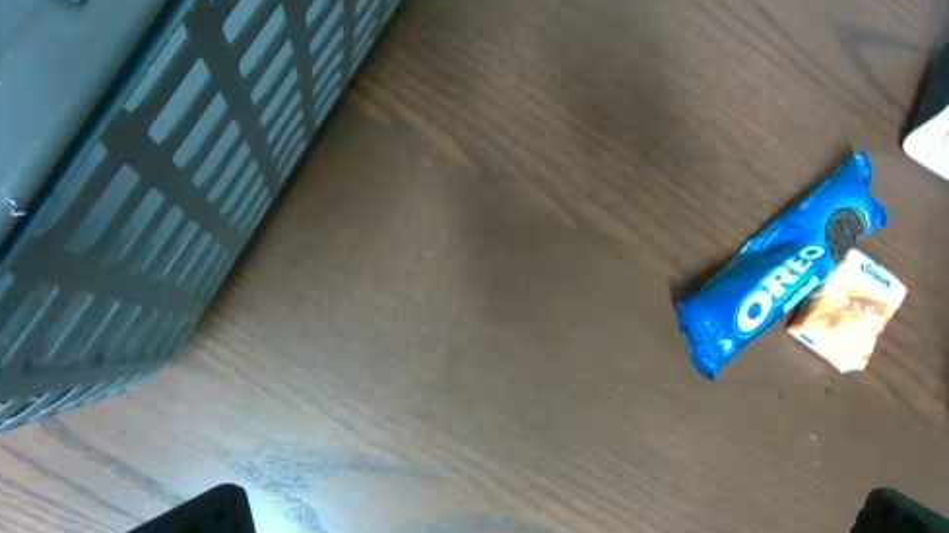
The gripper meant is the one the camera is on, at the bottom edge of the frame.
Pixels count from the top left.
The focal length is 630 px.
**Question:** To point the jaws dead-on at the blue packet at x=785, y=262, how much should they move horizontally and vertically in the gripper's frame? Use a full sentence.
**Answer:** The in-plane displacement from the gripper axis to the blue packet at x=785, y=262 amounts to 154 millimeters right and 87 millimeters down.

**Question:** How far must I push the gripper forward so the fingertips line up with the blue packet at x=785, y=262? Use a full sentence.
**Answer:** Moving straight along its axis, the tool tip reaches the level of the blue packet at x=785, y=262 after 310 millimeters.

